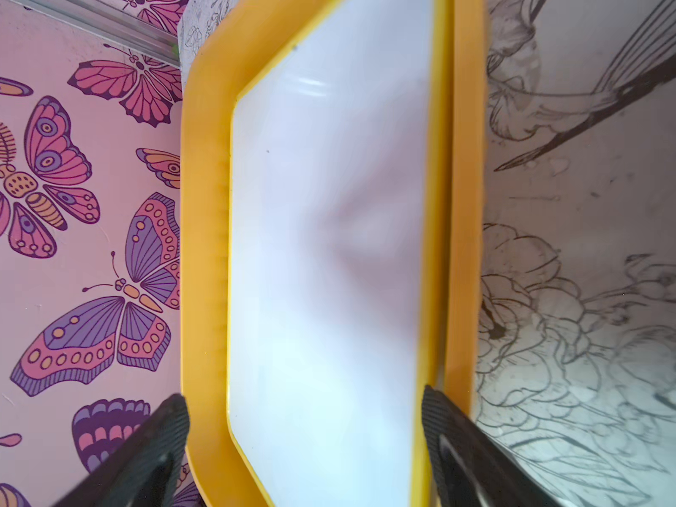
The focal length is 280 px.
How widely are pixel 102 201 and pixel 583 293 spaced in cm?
52.9

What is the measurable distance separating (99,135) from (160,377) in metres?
0.362

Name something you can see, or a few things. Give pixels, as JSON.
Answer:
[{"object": "whiteboard", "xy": [323, 264]}]

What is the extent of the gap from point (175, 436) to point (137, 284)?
0.419 metres

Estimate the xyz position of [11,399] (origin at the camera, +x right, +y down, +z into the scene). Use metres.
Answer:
(-0.389, 0.163, 0.298)

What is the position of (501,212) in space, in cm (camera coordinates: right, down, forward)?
(8.0, -1.9, 15.3)

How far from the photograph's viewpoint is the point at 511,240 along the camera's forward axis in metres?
0.150

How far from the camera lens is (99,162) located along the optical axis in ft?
1.283

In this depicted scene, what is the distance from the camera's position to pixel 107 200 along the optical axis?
1.287 feet

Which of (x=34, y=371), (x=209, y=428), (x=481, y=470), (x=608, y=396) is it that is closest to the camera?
(x=481, y=470)

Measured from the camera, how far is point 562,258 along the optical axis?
0.454 ft

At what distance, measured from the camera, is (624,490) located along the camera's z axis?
129 millimetres

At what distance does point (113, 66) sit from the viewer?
1.379 feet

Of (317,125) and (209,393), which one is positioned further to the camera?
(209,393)

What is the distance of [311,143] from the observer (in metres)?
0.163

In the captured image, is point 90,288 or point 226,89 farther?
point 90,288

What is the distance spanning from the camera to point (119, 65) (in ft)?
1.402

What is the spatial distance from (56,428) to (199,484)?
0.839 feet
